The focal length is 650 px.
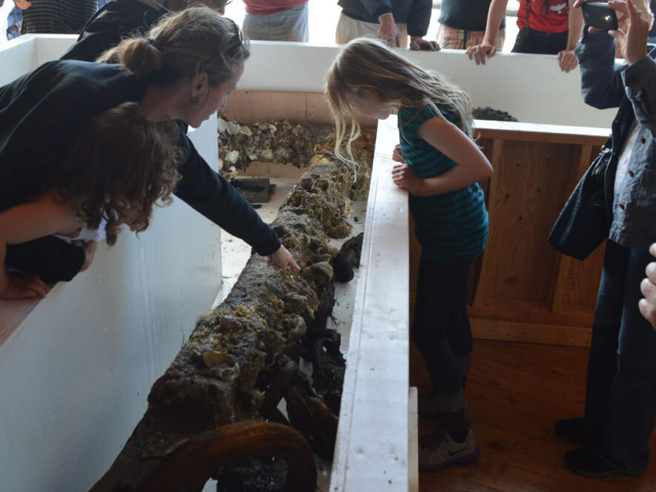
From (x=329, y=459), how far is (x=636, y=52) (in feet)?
4.40

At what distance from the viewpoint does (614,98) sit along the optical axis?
6.72 ft

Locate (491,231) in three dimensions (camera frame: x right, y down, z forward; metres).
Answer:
(0.67, -0.06, 2.70)

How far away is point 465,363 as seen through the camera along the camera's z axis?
88.7 inches

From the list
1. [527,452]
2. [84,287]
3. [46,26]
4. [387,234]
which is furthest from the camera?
[46,26]

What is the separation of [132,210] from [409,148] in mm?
944

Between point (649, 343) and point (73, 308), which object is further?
point (649, 343)

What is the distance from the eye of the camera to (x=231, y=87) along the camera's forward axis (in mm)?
1485

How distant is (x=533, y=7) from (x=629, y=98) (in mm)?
2116

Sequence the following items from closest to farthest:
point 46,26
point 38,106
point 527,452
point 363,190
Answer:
point 38,106 < point 527,452 < point 363,190 < point 46,26

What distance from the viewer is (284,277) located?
6.59ft

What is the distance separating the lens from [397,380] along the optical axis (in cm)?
128

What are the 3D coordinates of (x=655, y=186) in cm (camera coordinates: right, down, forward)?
(86, -16, 173)

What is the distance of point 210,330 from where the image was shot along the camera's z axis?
1.69 meters

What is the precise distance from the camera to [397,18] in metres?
3.77

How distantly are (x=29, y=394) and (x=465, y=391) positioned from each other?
1742mm

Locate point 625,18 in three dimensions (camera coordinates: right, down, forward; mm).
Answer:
(835, -641, 1838)

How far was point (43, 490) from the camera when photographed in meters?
1.36

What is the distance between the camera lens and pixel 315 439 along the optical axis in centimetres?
182

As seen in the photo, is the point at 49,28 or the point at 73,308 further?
the point at 49,28

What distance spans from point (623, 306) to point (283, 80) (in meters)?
2.31

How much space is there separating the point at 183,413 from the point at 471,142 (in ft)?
3.44

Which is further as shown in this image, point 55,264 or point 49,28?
point 49,28
